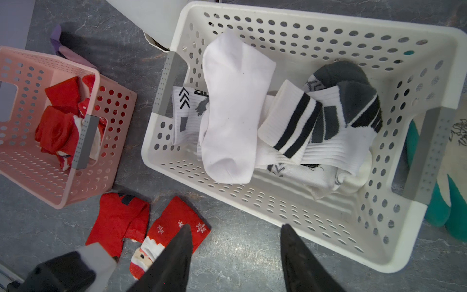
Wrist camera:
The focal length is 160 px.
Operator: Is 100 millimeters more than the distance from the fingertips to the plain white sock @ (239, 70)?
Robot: No
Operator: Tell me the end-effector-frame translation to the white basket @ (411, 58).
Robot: Right: 187 millimeters, up: 85 millimeters, forward: 132 millimeters
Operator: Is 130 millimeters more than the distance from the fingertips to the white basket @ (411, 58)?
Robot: No
